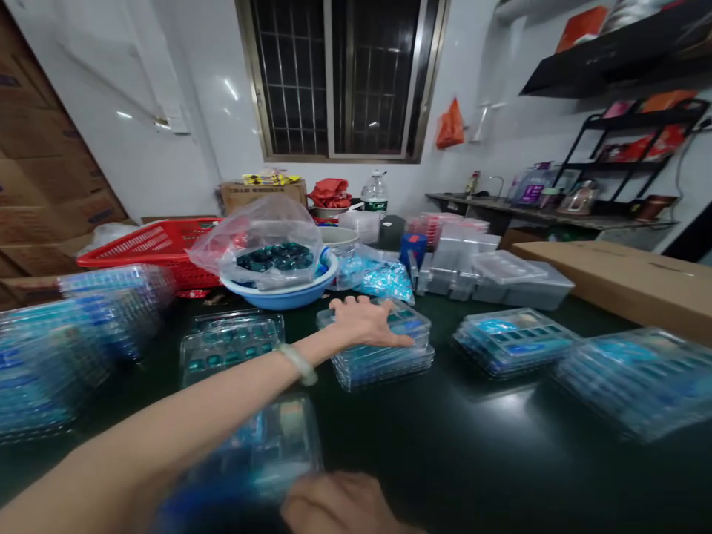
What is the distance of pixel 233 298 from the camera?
0.607 m

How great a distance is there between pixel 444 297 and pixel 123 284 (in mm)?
735

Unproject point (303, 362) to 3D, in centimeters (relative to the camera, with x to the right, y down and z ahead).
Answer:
(-5.2, 12.6, 23.3)

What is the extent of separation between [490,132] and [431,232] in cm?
184.7

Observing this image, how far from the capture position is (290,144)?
2005mm

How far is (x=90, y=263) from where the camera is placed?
1.662ft

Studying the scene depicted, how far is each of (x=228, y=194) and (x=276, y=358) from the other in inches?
49.29

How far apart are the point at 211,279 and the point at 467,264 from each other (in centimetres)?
69.4

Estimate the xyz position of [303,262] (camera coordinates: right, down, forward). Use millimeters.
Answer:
(-123, -14, 540)

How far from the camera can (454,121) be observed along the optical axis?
191.8 cm

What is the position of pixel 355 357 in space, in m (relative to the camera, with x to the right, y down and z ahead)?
(-0.002, 0.165, 0.325)

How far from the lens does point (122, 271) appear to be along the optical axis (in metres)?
0.456

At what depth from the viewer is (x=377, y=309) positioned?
0.337 metres

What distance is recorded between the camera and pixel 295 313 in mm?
642

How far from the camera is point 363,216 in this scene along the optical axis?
3.230ft

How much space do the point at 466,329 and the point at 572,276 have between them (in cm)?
45.5

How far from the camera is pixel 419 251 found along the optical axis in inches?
28.37
